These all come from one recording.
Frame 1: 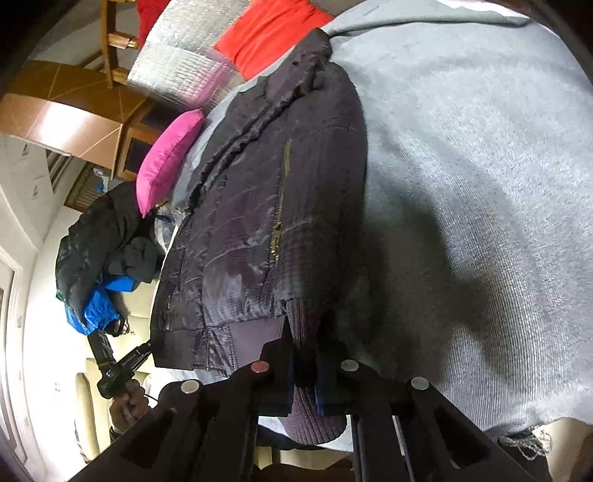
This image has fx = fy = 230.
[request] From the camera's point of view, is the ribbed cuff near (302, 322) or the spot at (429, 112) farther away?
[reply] The spot at (429, 112).
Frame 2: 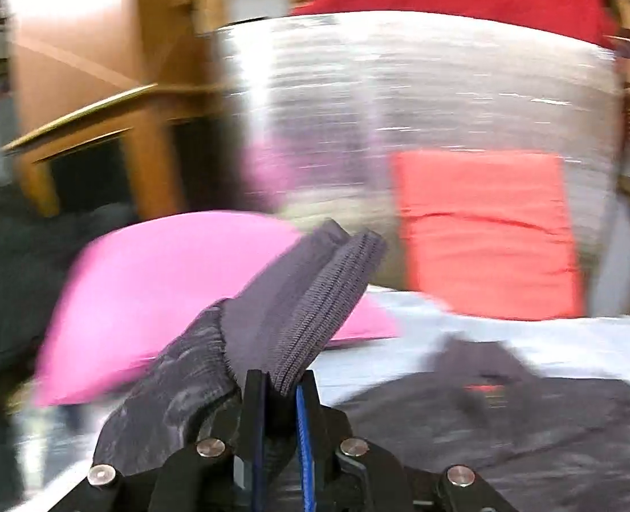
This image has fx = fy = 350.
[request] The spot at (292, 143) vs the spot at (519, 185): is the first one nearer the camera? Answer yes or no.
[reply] No.
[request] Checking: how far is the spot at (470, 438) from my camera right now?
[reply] 31.6 cm.
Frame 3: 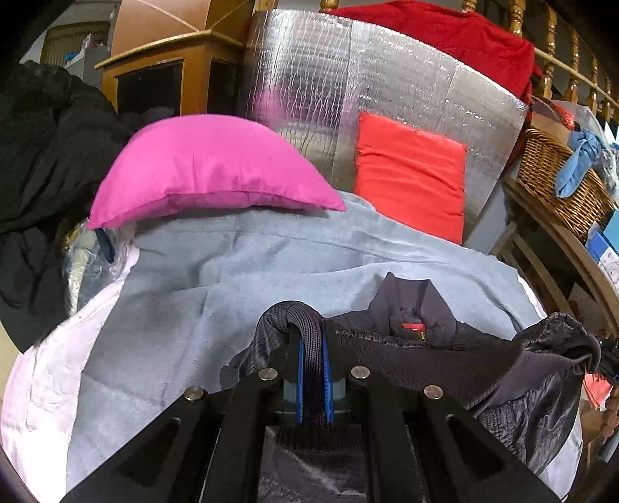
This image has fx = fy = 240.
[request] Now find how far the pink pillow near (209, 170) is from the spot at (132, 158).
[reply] 12.0 cm.
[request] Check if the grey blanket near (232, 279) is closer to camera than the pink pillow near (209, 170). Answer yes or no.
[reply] No.
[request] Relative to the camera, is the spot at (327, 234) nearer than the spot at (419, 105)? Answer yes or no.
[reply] Yes.
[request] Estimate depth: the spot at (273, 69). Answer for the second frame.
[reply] 79.8 cm.
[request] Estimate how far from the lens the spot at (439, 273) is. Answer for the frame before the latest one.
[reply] 70.4 cm.
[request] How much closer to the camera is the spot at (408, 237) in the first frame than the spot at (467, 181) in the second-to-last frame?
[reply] 60.5 cm.
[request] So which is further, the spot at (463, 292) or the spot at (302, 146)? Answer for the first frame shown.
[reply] The spot at (302, 146).
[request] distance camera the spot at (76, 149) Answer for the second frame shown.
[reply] 71.7 cm.
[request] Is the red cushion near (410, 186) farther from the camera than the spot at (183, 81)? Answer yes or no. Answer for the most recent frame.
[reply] Yes.
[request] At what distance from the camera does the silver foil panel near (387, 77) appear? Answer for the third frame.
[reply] 54.0 cm.
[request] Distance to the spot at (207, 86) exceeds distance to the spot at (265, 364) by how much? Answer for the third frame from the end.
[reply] 70.4 cm.
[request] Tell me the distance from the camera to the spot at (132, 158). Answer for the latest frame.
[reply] 23.3 cm.
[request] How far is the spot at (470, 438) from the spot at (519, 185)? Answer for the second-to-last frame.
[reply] 59.1 cm.
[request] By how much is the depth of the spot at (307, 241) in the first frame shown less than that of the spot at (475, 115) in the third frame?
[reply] 42.2 cm.
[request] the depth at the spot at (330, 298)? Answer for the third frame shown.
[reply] 37.2 cm.
